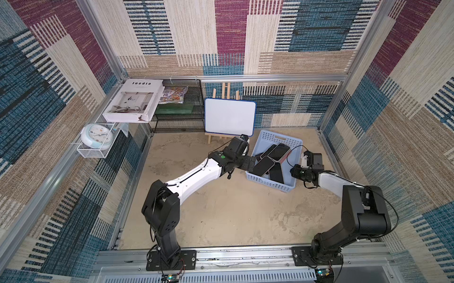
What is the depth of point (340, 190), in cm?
55.6
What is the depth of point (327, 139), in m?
1.21
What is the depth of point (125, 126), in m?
0.80
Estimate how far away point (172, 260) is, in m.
0.65
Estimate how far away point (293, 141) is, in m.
1.08
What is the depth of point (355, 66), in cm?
90.6
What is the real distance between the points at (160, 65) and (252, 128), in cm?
59.2
